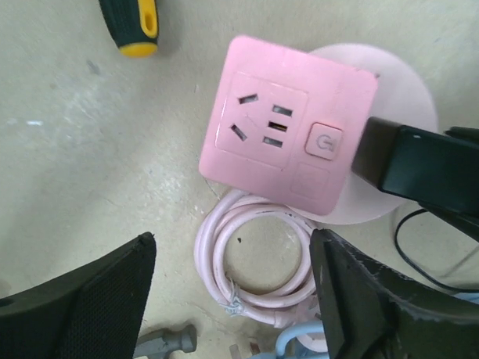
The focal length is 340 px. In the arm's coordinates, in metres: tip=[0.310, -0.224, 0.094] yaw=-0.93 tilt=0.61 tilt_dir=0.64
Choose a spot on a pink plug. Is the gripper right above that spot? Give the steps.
Pink plug: pixel (293, 98)
Where the gripper would land: (244, 187)
Gap right in the image ≈ 0.022 m
Gap up in the image ≈ 0.057 m
Image right, in the arm's axes = (cos(yaw), sin(yaw)) = (cos(-0.93), sin(-0.93)) = (0.598, -0.802)
Image up, in the arm's axes = (-sin(yaw), cos(yaw)) = (0.802, 0.598)
Move = gap right · image right + gap up · image up = 0.022 · (0.598, -0.802) + 0.057 · (0.802, 0.598) = (0.059, 0.016) m
New position = tip + move = (0.310, -0.224) + (0.059, 0.016) = (0.369, -0.208) m
Distance to move = √(0.059² + 0.016²) = 0.061 m
Lined up (within 0.02 m)? 0.061 ≥ 0.02, so no
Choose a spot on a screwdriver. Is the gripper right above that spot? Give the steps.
Screwdriver: pixel (127, 5)
Where the gripper would land: (244, 187)
Gap right in the image ≈ -0.059 m
Gap up in the image ≈ 0.105 m
Image right, in the arm's axes = (cos(yaw), sin(yaw)) = (cos(-0.93), sin(-0.93)) = (0.598, -0.802)
Image up, in the arm's axes = (-sin(yaw), cos(yaw)) = (0.802, 0.598)
Move = gap right · image right + gap up · image up = -0.059 · (0.598, -0.802) + 0.105 · (0.802, 0.598) = (0.049, 0.110) m
New position = tip + move = (0.310, -0.224) + (0.049, 0.110) = (0.359, -0.114) m
Distance to move = √(0.049² + 0.110²) = 0.120 m
Lined up (within 0.02 m)? 0.120 ≥ 0.02, so no
